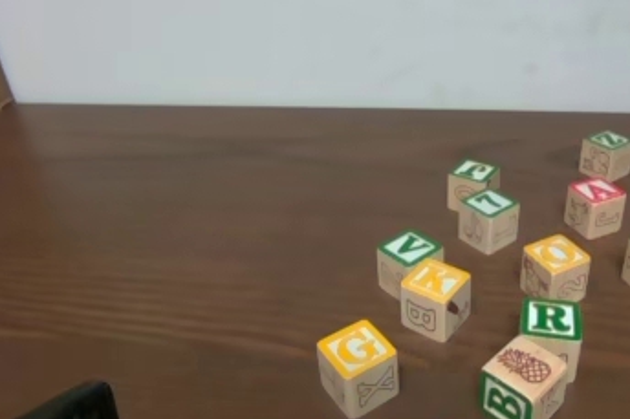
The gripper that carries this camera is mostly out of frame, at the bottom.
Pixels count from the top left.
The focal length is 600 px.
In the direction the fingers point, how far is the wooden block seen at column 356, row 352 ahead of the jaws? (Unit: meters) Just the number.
0.158

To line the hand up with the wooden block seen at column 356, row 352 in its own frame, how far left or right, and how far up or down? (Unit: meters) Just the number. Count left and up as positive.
(+0.021, -0.119)

